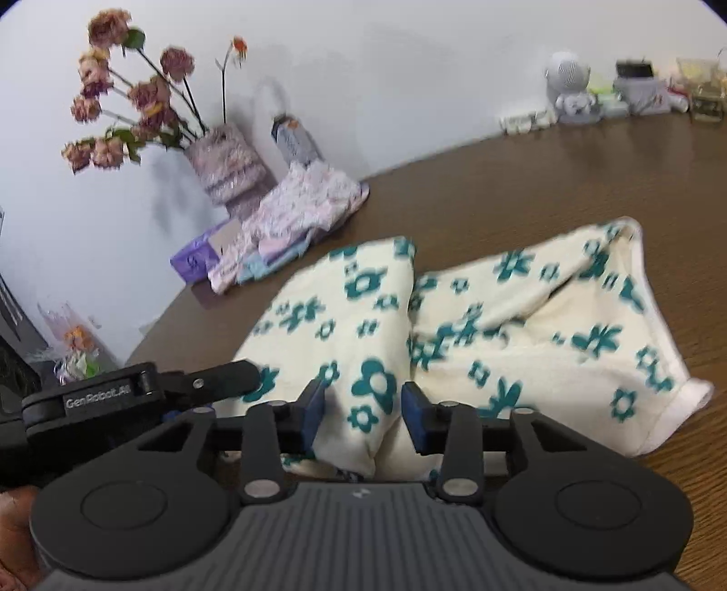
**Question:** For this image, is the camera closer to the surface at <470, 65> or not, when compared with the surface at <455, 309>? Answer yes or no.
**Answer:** no

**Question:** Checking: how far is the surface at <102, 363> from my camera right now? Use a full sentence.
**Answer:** The depth of the surface at <102, 363> is 144.0 cm.

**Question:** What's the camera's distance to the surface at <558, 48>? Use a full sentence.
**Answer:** Measured from the camera, the surface at <558, 48> is 40.7 cm away.

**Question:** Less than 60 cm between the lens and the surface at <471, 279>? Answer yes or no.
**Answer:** yes

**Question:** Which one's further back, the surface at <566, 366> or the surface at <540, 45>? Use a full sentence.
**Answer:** Comparing the surface at <566, 366> with the surface at <540, 45>, the object at greater depth is the surface at <540, 45>.

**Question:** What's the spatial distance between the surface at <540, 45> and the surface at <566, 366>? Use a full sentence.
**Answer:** Measured in 3D, the distance from the surface at <540, 45> to the surface at <566, 366> is 62.5 cm.

